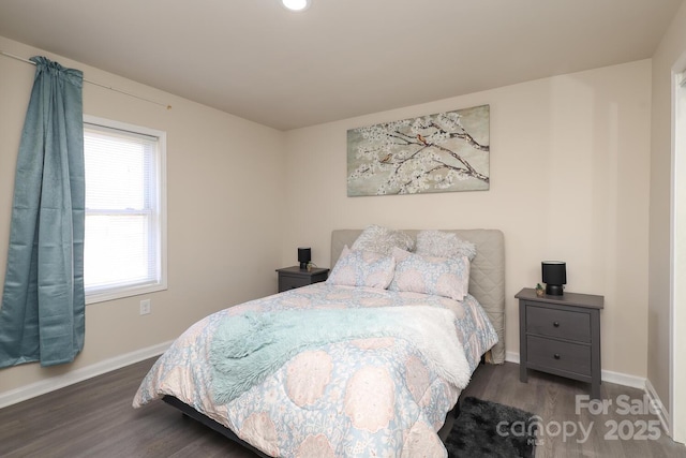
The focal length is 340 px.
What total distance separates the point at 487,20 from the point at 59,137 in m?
3.07

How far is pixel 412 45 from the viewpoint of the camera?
2.38 m

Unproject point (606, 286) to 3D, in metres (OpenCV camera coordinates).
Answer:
(2.09, 0.46, 2.68)

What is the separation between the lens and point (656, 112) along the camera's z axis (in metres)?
2.37

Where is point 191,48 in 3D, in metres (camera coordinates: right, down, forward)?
(-1.09, -1.29, 2.42)

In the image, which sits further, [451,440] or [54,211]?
[54,211]

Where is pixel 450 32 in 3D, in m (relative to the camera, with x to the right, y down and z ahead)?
(0.71, -1.29, 2.22)

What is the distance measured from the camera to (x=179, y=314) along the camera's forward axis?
3.40m

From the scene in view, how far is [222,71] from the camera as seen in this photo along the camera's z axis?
2.78 metres

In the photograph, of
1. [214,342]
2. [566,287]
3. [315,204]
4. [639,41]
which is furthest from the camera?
[315,204]

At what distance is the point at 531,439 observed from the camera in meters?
1.93

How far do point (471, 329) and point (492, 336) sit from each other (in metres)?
0.44

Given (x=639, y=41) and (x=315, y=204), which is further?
(x=315, y=204)

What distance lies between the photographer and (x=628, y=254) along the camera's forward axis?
8.53 ft

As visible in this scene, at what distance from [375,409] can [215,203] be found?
118 inches

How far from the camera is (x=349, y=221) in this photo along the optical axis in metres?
4.03

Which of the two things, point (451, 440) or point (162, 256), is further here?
point (162, 256)

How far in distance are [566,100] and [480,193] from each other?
1.00 m

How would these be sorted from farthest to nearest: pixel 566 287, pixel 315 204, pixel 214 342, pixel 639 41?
1. pixel 315 204
2. pixel 566 287
3. pixel 639 41
4. pixel 214 342

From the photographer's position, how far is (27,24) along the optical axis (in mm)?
2154

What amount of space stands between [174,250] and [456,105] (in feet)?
10.2

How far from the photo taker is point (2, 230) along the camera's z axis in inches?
91.8

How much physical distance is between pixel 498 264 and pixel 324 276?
194cm
